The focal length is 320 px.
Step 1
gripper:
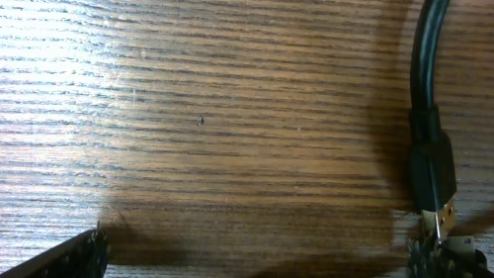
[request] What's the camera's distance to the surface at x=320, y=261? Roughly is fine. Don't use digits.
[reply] ten centimetres
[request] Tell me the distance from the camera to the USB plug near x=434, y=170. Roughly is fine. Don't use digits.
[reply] eight centimetres
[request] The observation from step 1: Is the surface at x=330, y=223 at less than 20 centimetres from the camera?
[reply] yes
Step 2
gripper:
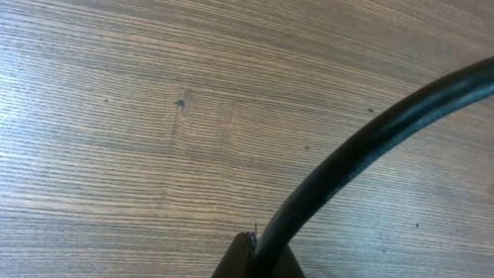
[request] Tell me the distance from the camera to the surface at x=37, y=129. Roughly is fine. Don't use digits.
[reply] twenty-one centimetres
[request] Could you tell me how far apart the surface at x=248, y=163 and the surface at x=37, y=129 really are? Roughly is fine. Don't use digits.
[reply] fourteen centimetres
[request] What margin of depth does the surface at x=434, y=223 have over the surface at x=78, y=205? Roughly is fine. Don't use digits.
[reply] eight centimetres
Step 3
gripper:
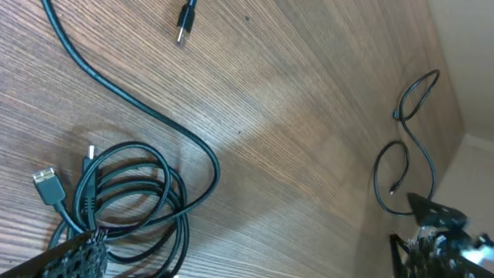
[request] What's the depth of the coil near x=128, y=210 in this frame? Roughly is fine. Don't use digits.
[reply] thirty centimetres
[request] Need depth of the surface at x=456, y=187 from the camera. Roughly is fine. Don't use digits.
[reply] eighty-two centimetres
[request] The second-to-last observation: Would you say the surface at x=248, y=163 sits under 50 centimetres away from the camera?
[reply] yes
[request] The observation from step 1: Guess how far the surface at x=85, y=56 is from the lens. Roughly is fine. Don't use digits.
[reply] nine centimetres
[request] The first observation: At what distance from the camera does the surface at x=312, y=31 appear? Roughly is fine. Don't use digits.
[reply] nine centimetres
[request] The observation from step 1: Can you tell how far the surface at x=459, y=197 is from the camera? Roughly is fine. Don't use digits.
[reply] ten centimetres
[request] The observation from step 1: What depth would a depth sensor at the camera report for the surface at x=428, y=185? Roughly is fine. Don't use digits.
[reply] nine centimetres
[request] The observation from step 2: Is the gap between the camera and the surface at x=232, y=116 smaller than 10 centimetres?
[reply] no
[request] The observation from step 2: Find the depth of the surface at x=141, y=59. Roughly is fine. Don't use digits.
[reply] twenty-three centimetres
